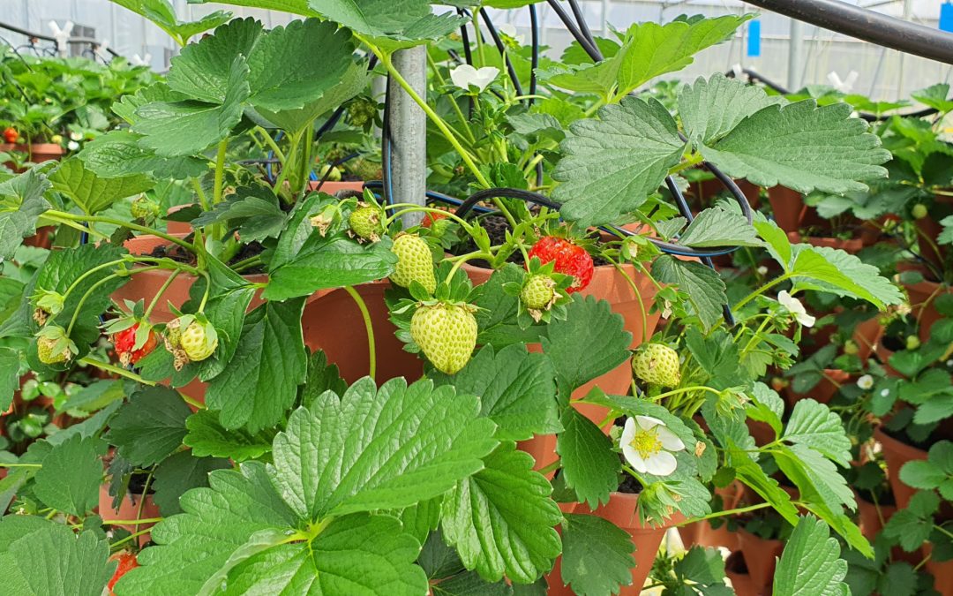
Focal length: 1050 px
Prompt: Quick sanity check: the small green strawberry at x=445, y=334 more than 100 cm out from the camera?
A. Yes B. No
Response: B

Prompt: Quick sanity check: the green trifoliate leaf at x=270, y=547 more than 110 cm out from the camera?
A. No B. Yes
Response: A

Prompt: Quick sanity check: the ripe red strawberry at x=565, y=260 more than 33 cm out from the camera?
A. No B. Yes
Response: B

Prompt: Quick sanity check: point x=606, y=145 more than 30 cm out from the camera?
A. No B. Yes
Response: B

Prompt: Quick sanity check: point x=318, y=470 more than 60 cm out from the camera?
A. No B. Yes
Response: A

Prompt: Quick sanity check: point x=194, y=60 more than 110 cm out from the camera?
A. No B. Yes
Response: A

